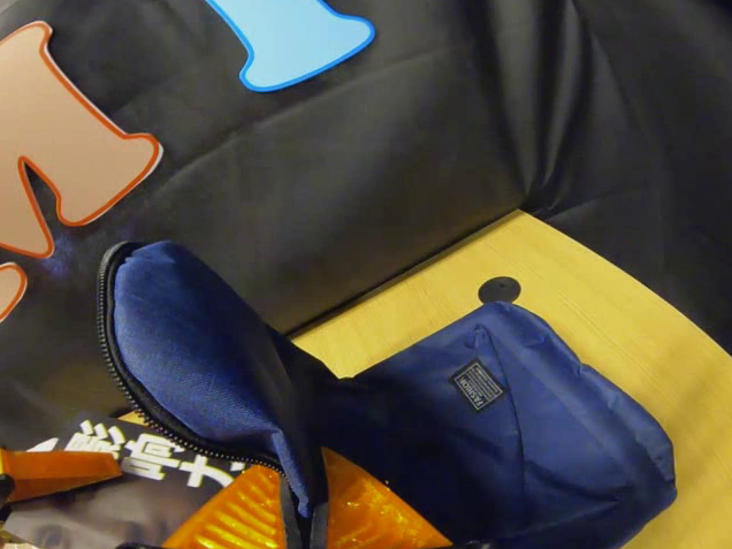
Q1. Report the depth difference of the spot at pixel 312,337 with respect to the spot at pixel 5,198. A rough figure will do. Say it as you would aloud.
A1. twenty-five centimetres

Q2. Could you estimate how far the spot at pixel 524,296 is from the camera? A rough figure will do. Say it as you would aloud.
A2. thirty-nine centimetres

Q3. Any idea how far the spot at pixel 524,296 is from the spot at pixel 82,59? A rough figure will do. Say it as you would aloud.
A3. fifty-four centimetres

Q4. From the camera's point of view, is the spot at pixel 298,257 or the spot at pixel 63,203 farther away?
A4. the spot at pixel 298,257

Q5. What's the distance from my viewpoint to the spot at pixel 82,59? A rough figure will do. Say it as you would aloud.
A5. twenty-one centimetres

